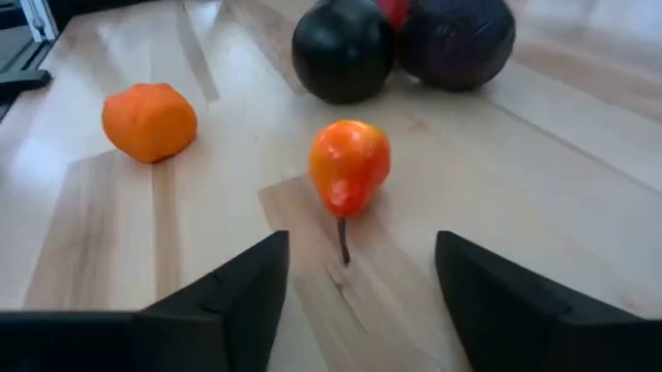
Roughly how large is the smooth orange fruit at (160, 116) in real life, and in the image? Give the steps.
Physical size ≈ 3.9 cm
Edge pixels: (110, 139), (188, 104)
Size in the image = sqrt((188 - 110)^2 + (139 - 104)^2) = 85 px
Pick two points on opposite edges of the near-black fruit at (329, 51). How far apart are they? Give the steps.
Physical size ≈ 5.3 cm
Edge pixels: (292, 51), (393, 51)
Size in the image = 393 - 292 = 101 px
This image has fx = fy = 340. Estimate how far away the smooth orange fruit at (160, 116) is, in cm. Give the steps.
Depth = focal length * physical size / size in the image = 340 * 3.9 / 85 = 15.6 cm
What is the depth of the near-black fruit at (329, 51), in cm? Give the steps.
Depth = focal length * physical size / size in the image = 340 * 5.3 / 101 = 17.8 cm
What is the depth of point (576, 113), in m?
0.144
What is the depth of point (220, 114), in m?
0.183
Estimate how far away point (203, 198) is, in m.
0.134
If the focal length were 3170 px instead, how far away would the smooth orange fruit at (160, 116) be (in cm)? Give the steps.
Depth = focal length * physical size / size in the image = 3170 * 3.9 / 85 = 145.4 cm
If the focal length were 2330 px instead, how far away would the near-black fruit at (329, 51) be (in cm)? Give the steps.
Depth = focal length * physical size / size in the image = 2330 * 5.3 / 101 = 122.3 cm
